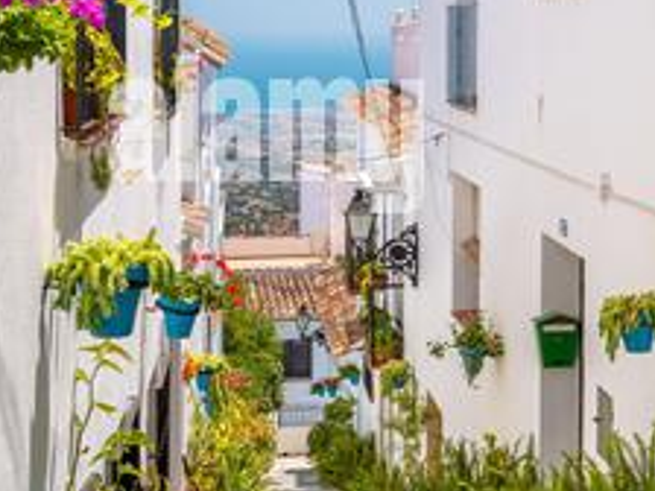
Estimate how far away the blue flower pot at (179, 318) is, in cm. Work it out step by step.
Endpoints: (177, 298), (177, 341)
Physical size ≈ 19.7 cm
Size in pixels = 341 − 298 = 43 px
Focal length ≈ 1260 px
Depth = focal length × physical size / size in pixels = 1260 × 19.7 / 43 = 577.3 cm
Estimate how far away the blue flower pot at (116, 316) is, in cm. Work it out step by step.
Endpoints: (140, 289), (102, 339)
Physical size ≈ 24.5 cm
Size in pixels = √((140 − 102)² + (339 − 289)²) = 63 px
Depth = focal length × physical size / size in pixels = 1260 × 24.5 / 63 = 490.0 cm
